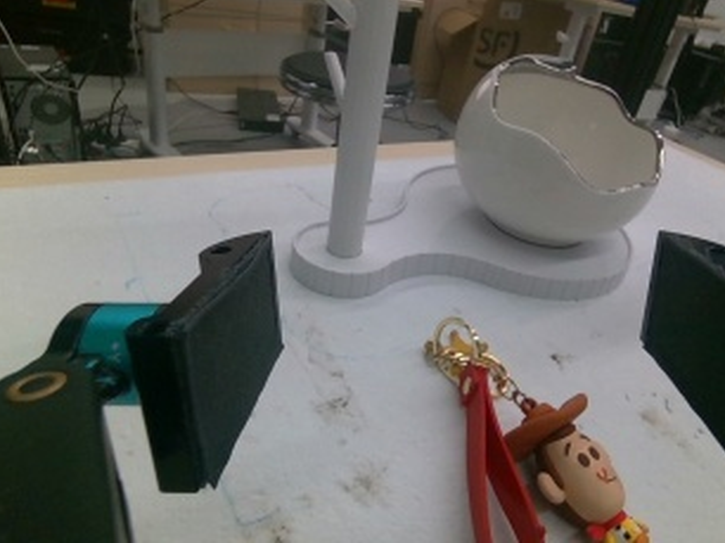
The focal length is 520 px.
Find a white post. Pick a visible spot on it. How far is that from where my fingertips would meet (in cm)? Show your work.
Where the fingertips would meet: at (461, 292), depth ≈ 11.4 cm
White post: at (370, 98), depth ≈ 24.9 cm
Forward = object depth − fingertip depth = 24.9 − 11.4 = 13.5 cm
Right of the fingertips ≈ -3.2 cm
Down from the fingertips ≈ -8.5 cm
Total distance = √(forward² + right² + down²) = √(13.5² + (-3.2)² + (-8.5)²) = 16.3 cm
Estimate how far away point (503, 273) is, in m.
0.316
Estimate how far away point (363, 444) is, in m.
0.203
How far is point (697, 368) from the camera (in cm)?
8.8
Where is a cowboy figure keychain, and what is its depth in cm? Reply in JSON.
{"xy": [579, 484], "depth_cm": 18.4}
